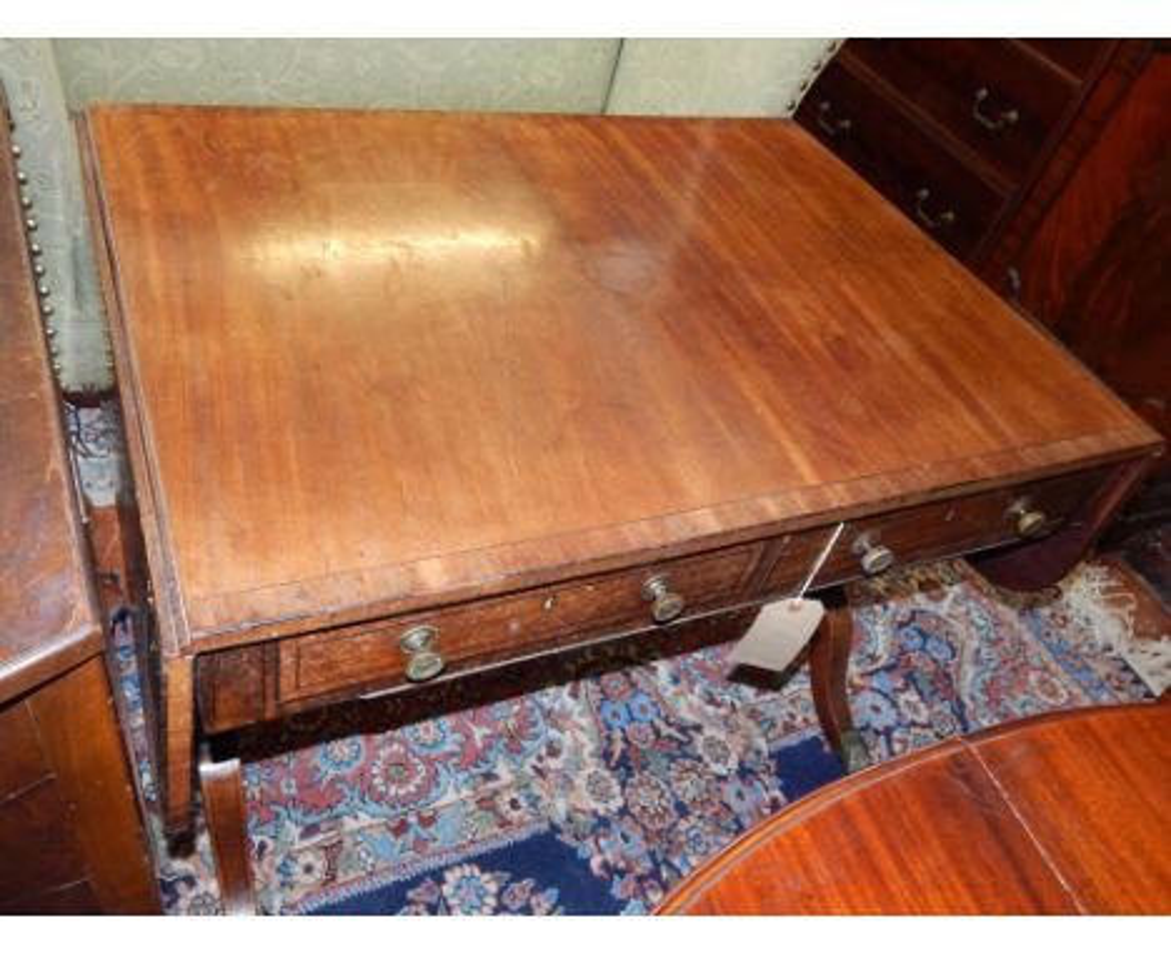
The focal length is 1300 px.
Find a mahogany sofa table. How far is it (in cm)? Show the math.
Position in the image: (539, 399)
Edges: (126, 406), (1124, 406)
Size in the image = 1124 - 126 = 998 px
Physical size ≈ 86.8 cm
Distance from the camera = focal length × physical size / size in the image = 1300 × 86.8 / 998 = 113.1 cm
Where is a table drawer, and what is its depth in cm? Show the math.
Position in the image: (506, 624)
Edges: (281, 674), (751, 569)
Size in the image = √((751 - 281)² + (674 - 569)²) = 482 px
Physical size ≈ 38.7 cm
Distance from the camera = focal length × physical size / size in the image = 1300 × 38.7 / 482 = 104.4 cm
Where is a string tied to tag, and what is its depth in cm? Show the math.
Position in the image: (816, 564)
Edges: (794, 606), (844, 521)
Size in the image = √((844 - 794)² + (606 - 521)²) = 99 px
Physical size ≈ 8.8 cm
Distance from the camera = focal length × physical size / size in the image = 1300 × 8.8 / 99 = 115.6 cm
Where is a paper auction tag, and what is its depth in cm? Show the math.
Position in the image: (779, 634)
Edges: (734, 661), (819, 601)
Size in the image = √((819 - 734)² + (661 - 601)²) = 104 px
Physical size ≈ 11.3 cm
Distance from the camera = focal length × physical size / size in the image = 1300 × 11.3 / 104 = 141.3 cm
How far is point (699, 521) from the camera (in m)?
1.031
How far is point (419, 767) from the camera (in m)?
1.523
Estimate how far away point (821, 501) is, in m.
1.082
